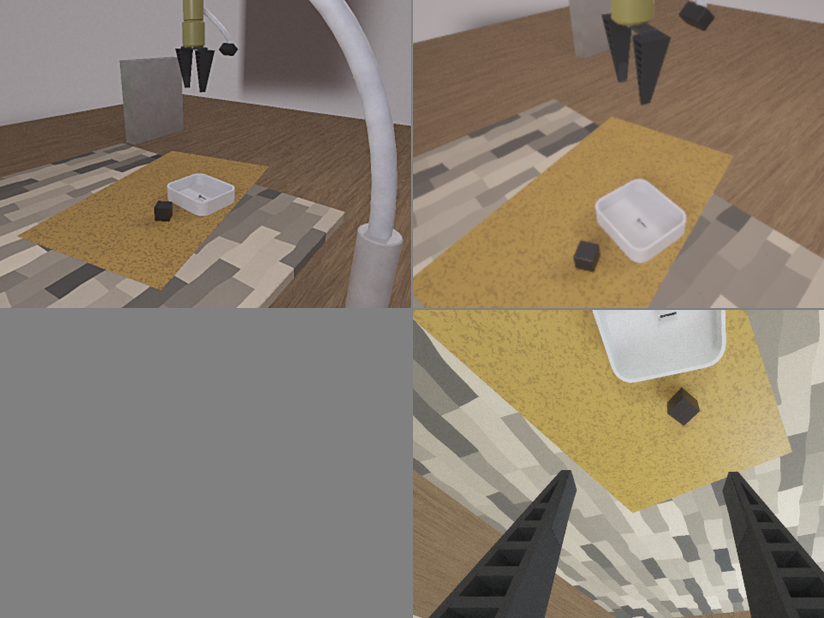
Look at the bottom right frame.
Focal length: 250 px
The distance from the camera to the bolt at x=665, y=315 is 335 millimetres.
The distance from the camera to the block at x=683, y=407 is 397 millimetres.
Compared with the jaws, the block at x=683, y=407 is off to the right.
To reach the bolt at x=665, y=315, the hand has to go right.
